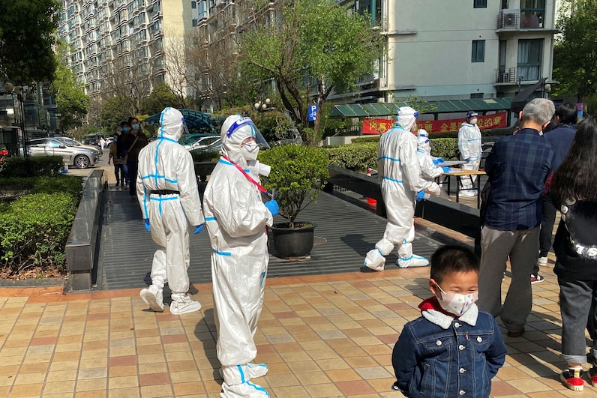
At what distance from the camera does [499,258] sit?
4253 millimetres

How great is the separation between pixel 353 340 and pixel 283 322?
71 cm

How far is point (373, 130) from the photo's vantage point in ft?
76.0

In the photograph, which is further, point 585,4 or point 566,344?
point 585,4

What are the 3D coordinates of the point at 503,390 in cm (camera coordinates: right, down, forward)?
(133, 124, 365)

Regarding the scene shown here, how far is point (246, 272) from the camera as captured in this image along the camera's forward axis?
11.6 feet

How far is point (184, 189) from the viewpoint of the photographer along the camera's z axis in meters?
5.12

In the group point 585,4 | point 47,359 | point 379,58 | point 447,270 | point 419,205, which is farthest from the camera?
point 585,4

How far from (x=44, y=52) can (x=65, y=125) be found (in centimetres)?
5105

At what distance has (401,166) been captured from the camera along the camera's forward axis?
6513 mm

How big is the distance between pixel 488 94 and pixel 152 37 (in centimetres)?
4885

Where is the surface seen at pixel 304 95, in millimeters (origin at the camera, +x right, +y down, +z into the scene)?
(280, -4560, 24680)

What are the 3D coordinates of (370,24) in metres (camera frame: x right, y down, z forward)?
(2.93, -7.15, 22.92)

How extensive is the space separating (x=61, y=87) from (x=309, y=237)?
5546 centimetres

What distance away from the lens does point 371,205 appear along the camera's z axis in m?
10.9

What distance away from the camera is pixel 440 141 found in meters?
21.3

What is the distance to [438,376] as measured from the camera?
85.9 inches

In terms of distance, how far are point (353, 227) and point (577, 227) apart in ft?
18.6

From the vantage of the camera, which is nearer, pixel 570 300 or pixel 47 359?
pixel 570 300

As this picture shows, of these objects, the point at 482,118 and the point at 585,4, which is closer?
the point at 482,118

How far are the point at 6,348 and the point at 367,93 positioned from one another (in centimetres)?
3055

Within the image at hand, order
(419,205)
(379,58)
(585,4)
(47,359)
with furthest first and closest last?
(585,4) → (379,58) → (419,205) → (47,359)

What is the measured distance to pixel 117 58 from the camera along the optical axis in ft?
182
